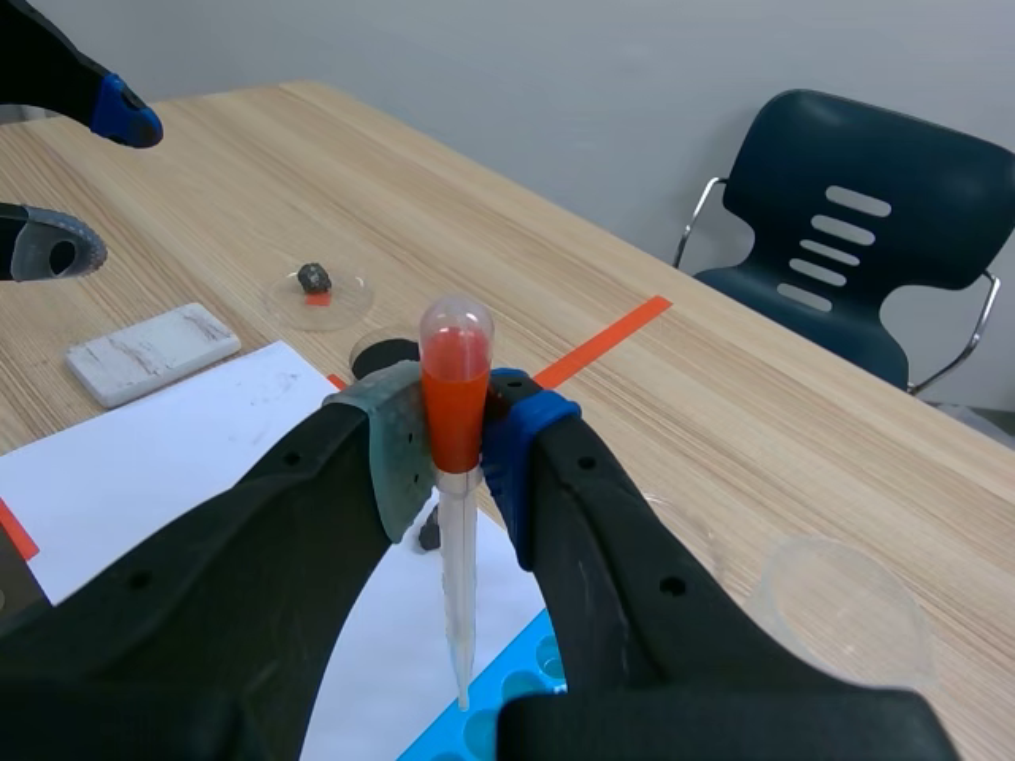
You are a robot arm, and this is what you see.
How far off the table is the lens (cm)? 34.0 cm
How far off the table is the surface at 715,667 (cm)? 28.7 cm
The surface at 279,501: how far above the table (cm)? 27.3 cm
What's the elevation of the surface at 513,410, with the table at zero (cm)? 26.8 cm
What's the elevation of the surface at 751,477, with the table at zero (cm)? 0.0 cm
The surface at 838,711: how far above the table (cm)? 29.7 cm
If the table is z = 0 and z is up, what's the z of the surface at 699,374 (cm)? 0.0 cm
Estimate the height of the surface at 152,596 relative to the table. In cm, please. 27.9 cm
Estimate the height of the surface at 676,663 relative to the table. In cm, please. 28.7 cm
